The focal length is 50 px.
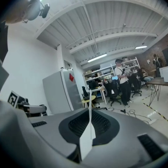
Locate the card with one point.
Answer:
[87, 138]

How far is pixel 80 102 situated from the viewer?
113.9cm

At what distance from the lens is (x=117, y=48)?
2319mm

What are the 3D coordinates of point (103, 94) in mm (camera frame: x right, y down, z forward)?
(824, 447, 1990)

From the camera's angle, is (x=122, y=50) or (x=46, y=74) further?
(x=122, y=50)

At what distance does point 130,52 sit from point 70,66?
419.1 cm

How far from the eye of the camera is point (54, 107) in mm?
834

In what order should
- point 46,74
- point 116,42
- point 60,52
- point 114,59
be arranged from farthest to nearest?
point 114,59, point 116,42, point 60,52, point 46,74

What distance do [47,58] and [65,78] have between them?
1047 mm

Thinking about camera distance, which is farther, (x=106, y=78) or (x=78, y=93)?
(x=106, y=78)

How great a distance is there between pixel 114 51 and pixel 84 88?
3080mm

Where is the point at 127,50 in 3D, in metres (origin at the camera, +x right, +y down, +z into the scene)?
(3.073, -2.434, 2.374)

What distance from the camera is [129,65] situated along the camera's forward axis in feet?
7.92

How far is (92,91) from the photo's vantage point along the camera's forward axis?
2649mm

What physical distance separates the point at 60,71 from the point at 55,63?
0.94 metres

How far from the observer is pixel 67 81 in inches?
32.79

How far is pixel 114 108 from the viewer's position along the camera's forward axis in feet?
4.74

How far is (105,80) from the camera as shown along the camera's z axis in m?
1.59
